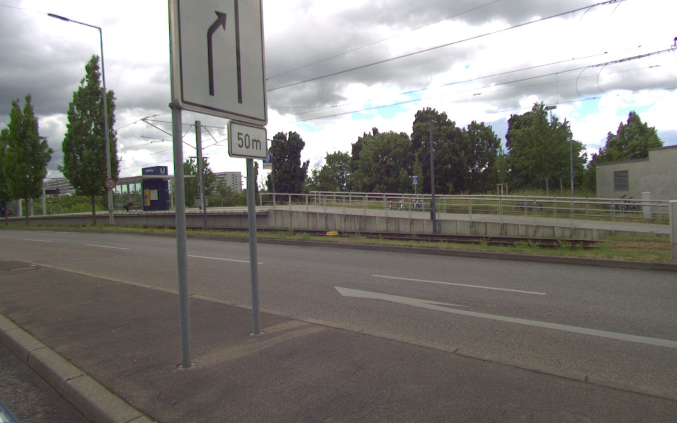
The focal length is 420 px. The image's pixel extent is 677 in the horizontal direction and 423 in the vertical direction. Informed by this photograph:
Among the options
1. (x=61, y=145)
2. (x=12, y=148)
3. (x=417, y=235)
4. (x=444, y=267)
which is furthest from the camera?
(x=12, y=148)

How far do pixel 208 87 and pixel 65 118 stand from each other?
27285mm

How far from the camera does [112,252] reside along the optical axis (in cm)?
1290

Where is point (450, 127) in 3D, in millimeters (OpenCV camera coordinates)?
(11703, -8567, 44273)

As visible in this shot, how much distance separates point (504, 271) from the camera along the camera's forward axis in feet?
27.4

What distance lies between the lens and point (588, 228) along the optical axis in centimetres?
1490

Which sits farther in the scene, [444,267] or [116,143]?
[116,143]

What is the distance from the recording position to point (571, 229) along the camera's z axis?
15226mm

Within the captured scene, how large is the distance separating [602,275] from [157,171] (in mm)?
32709

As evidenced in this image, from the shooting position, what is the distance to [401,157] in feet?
147

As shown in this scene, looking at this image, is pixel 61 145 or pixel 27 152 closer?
pixel 61 145

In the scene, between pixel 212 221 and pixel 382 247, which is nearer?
pixel 382 247

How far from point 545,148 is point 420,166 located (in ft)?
50.1

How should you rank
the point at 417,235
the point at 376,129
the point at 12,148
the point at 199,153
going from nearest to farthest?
the point at 417,235 < the point at 199,153 < the point at 12,148 < the point at 376,129

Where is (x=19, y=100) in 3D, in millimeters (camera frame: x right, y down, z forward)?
(-24587, -8323, 31684)

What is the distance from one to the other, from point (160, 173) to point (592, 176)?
35663 mm

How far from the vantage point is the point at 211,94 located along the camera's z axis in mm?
3606

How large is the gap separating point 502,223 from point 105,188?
2262cm

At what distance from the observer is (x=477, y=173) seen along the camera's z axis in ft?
151

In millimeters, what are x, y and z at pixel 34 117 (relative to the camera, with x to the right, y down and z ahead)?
(-23987, -7255, 32518)

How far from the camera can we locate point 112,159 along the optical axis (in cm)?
2589

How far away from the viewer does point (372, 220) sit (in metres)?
20.0

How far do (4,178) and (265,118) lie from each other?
40319 millimetres
